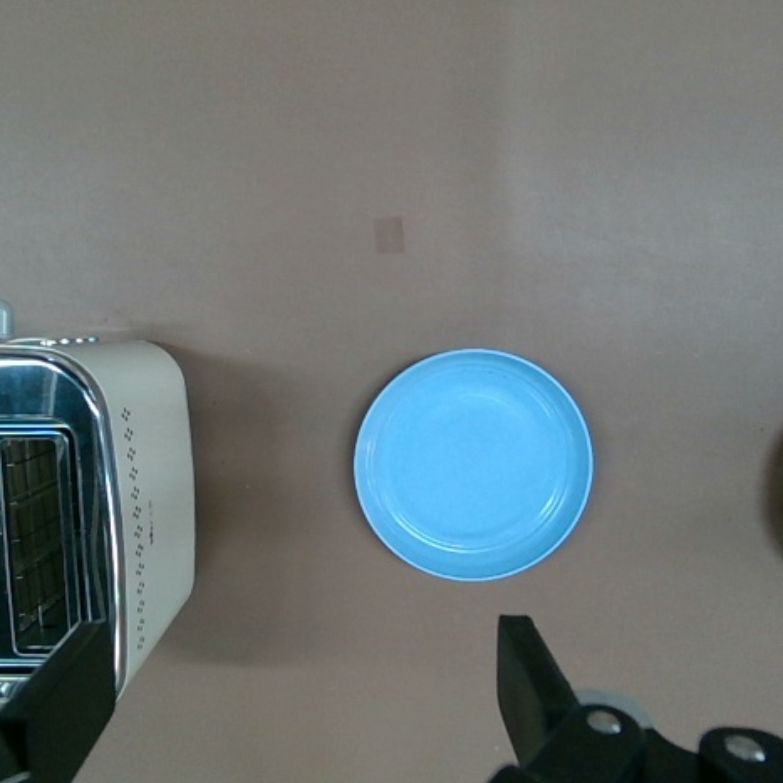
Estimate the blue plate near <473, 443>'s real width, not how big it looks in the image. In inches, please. 7.8
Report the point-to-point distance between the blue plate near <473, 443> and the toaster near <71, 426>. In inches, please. 12.6
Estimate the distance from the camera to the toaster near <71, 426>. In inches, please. 15.3
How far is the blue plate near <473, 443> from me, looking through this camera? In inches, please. 21.8
